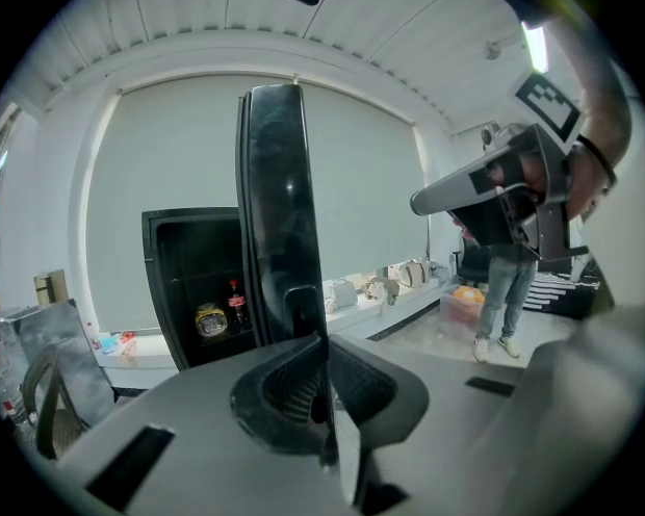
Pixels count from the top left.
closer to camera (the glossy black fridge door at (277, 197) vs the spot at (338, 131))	the glossy black fridge door at (277, 197)
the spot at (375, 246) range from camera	1.55 metres
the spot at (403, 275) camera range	1.62 metres
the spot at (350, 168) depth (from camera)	1.37 metres
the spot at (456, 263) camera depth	1.93 metres
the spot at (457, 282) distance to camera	1.95 metres
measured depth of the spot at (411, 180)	1.77 metres
